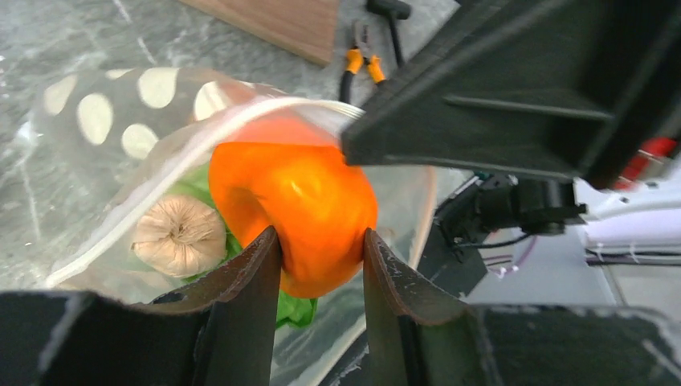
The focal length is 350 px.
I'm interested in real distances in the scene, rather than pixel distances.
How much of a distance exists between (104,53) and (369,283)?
0.323 meters

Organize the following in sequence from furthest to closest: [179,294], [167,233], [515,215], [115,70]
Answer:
[515,215]
[115,70]
[167,233]
[179,294]

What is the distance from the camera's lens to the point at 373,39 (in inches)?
18.78

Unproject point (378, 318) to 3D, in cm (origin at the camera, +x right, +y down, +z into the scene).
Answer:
(1.0, 3.1, 8.8)

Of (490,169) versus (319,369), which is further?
(319,369)

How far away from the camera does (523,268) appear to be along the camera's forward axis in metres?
0.578

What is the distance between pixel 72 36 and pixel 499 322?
0.381 m

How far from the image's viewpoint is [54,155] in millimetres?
269

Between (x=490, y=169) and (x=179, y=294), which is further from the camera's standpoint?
(x=490, y=169)

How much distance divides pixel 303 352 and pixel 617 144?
1.060 feet

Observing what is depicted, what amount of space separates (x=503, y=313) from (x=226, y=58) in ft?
1.266

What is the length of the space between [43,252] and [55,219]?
25 mm

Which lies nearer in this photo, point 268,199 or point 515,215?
point 268,199

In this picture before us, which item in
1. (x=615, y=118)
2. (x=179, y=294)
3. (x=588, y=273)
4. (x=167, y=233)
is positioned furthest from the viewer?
(x=588, y=273)

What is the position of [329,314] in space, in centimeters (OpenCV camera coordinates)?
(-1.1, 12.7, 37.1)

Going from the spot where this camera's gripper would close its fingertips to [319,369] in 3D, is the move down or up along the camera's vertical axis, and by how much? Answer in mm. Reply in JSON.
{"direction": "down", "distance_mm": 160}

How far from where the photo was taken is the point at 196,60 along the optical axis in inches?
13.50

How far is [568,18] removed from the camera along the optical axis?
0.094 meters

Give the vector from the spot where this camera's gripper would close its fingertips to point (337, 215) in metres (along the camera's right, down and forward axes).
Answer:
(0.005, -0.010, -0.020)

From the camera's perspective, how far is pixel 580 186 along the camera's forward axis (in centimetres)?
40.1

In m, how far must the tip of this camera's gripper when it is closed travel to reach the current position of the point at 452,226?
0.380

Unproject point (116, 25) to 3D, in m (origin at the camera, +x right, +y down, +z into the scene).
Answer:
(-0.201, -0.153, 0.309)

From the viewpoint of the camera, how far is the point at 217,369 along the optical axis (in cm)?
6.4

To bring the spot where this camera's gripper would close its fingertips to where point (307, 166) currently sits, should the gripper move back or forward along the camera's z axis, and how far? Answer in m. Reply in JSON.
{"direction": "back", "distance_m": 0.020}

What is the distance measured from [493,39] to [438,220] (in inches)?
16.18

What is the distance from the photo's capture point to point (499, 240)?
0.545m

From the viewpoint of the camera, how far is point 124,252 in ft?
0.879
